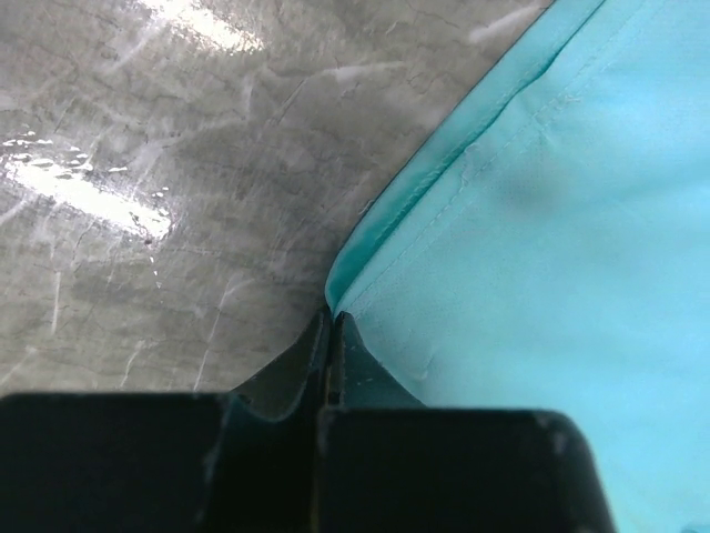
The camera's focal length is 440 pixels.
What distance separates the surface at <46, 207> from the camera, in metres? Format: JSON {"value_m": 0.121}
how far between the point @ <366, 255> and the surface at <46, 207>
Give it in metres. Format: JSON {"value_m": 0.096}
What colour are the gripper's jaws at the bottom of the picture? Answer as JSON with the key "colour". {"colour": "black"}
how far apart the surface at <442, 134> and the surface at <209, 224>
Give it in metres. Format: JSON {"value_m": 0.079}
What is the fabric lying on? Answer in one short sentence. The fabric is lying on a shiny, scuffed grey surface.
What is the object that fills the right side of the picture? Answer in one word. Cloth
